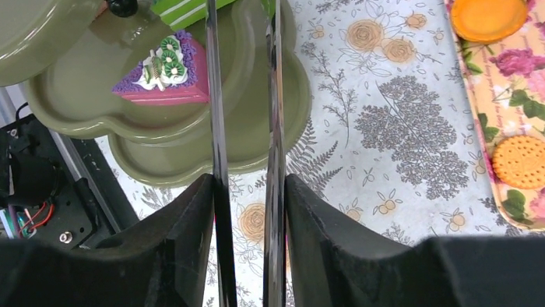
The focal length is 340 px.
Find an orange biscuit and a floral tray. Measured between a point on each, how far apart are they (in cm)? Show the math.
Orange biscuit: at (523, 157), depth ≈ 29.7 cm
Floral tray: at (521, 85), depth ≈ 32.0 cm
Offset in the image plane ≈ 7.0 cm
Depth offset = 32.0 - 29.7 = 2.3 cm
Distance = √(offset in the image plane² + depth offset²) = √(7.0² + 2.3²) = 7.4 cm
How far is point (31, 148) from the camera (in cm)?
45.0
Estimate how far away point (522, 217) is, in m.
0.296
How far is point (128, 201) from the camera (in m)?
0.407
